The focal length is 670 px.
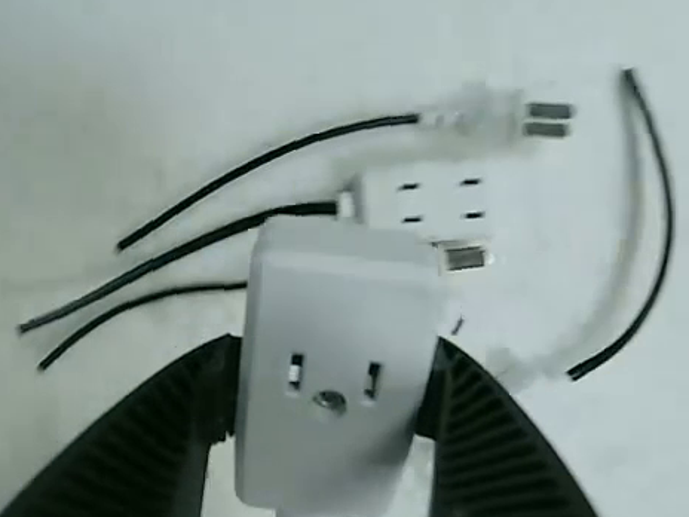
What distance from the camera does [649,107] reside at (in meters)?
0.26

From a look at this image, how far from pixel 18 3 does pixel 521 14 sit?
0.19m

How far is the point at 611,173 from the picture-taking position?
0.27 meters

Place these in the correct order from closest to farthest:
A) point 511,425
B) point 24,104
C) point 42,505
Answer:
point 42,505 → point 511,425 → point 24,104

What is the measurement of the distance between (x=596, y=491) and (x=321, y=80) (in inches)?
7.60

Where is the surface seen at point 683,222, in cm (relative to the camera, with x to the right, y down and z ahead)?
(12.7, -1.4, 26.6)

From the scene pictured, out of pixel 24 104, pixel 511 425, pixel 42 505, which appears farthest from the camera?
pixel 24 104

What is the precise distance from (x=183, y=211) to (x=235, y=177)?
0.082ft

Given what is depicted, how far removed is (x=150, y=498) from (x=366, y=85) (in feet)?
0.65

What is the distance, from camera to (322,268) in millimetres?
113

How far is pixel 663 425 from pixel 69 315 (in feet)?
0.78

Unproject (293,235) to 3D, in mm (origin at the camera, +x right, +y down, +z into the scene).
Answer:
(-9, -4, 118)

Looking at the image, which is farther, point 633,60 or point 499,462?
point 633,60

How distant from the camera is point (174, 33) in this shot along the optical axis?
0.26 meters

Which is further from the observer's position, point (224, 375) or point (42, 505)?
point (224, 375)

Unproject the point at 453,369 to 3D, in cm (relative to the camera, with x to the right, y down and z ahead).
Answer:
(2.0, 2.0, 12.3)

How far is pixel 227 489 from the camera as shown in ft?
0.90

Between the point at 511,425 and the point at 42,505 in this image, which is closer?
the point at 42,505

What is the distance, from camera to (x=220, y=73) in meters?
0.26

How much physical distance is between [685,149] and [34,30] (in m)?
0.25

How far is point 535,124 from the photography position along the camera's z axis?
26.0cm

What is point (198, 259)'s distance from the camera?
26.4 centimetres

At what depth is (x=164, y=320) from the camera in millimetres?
265
